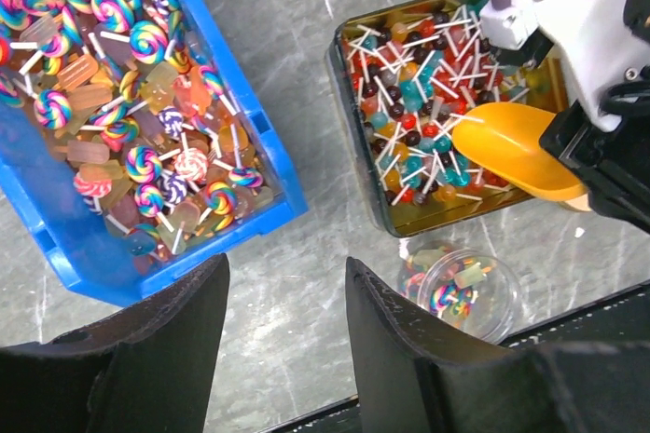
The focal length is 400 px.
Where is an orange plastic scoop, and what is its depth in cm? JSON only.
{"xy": [497, 142], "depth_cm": 30.8}
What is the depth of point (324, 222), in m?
0.360
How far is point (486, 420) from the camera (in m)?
0.043
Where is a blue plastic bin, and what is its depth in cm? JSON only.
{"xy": [88, 257], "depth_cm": 25.6}
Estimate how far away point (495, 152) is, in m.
0.309
